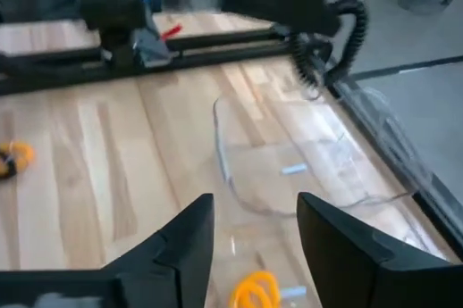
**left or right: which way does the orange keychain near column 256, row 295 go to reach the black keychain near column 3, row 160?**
Left

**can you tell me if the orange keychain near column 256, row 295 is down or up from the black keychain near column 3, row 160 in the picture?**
Down

